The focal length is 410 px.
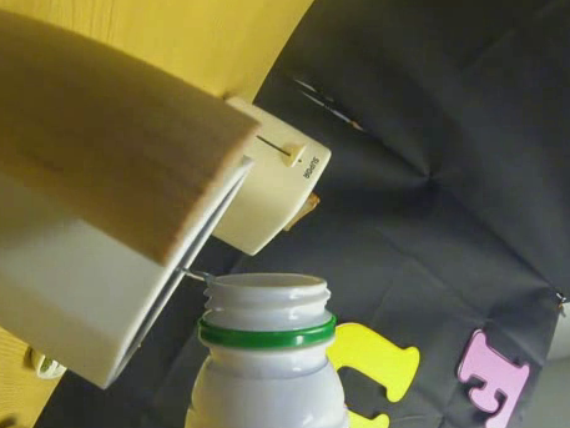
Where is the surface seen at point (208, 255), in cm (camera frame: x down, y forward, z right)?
(10.5, 92.8, -17.5)

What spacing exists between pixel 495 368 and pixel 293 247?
850mm

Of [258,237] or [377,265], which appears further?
[377,265]

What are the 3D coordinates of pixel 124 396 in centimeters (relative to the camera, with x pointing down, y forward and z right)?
(41.1, 71.1, -33.5)

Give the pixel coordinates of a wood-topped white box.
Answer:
[51,197]

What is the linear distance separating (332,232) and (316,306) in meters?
0.986

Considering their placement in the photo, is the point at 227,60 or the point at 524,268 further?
the point at 524,268

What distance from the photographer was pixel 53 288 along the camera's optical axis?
0.280 ft

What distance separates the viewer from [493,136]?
3.256 ft

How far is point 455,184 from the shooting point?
1162 millimetres

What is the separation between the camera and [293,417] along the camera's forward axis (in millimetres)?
90

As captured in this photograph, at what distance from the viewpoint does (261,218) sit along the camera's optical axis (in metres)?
0.561

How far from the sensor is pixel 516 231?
3.923 feet

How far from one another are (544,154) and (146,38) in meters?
1.056

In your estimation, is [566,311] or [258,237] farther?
[566,311]

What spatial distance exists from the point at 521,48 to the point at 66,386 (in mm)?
1296

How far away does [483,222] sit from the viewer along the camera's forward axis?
48.17 inches

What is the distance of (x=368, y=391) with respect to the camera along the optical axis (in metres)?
0.939
